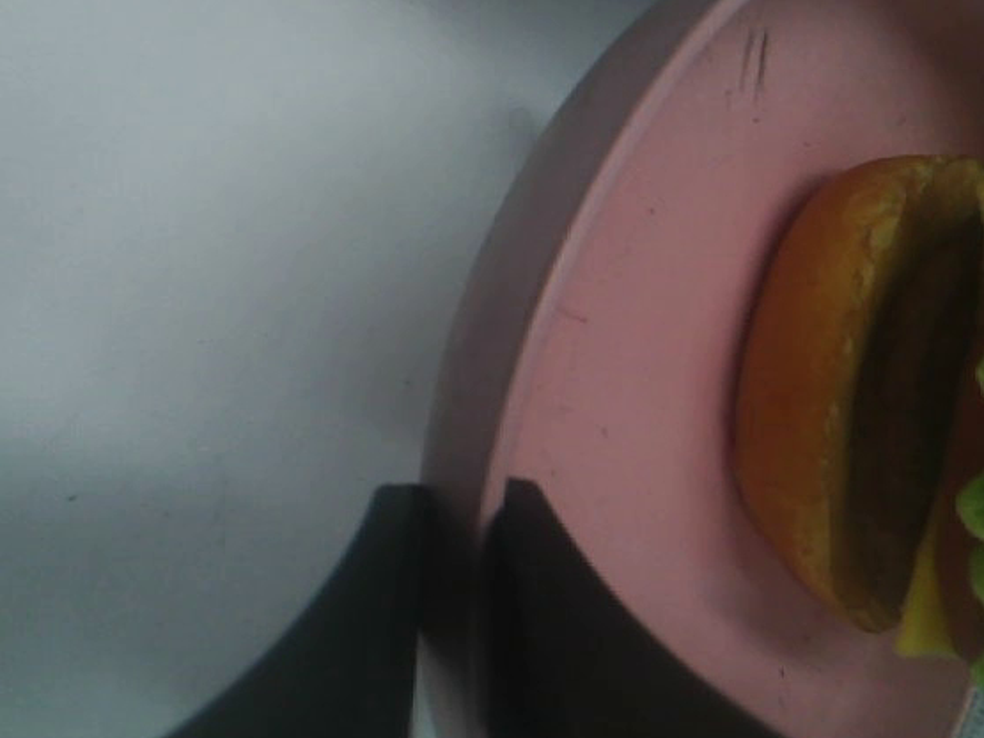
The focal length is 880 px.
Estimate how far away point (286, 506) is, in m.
0.269
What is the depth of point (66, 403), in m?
0.224
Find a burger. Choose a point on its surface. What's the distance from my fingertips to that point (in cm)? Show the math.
Where the fingertips would meet: at (453, 548), depth ~ 12.0 cm
Burger: at (859, 391), depth ~ 15.4 cm
Ahead = object depth - fingertip depth = 15.4 - 12.0 = 3.4 cm
Right of the fingertips ~ 7.0 cm
Down from the fingertips ~ -1.9 cm
Straight-line distance = sqrt(ahead**2 + right**2 + down**2) = sqrt(3.4**2 + 7.0**2 + (-1.9)**2) = 8.0 cm
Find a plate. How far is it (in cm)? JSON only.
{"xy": [649, 371], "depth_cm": 15.4}
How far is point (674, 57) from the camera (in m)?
0.105
